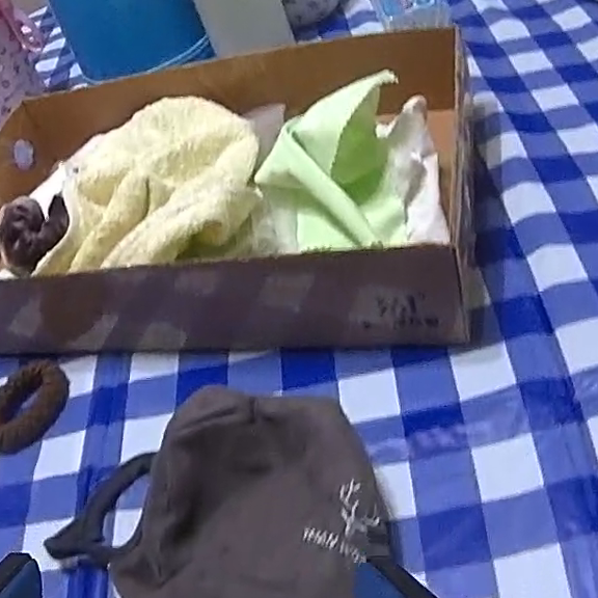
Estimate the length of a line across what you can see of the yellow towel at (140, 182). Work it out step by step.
Physical size ≈ 11.3 cm
Edge pixels: (62, 191), (252, 171)
Apparent size = sqrt((252 - 62)^2 + (191 - 171)^2) = 191 px
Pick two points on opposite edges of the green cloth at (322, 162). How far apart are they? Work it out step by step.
Physical size ≈ 7.2 cm
Edge pixels: (260, 167), (386, 158)
Apparent size = sqrt((386 - 260)^2 + (167 - 158)^2) = 126 px
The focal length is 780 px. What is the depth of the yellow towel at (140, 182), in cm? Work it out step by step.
Distance = focal length * physical size / apparent size = 780 * 11.3 / 191 = 46.1 cm
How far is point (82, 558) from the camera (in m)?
0.354
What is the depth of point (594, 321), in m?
0.339
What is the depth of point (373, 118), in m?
0.395
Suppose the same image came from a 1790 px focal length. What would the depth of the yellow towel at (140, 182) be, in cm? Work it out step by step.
Distance = focal length * physical size / apparent size = 1790 * 11.3 / 191 = 105.9 cm
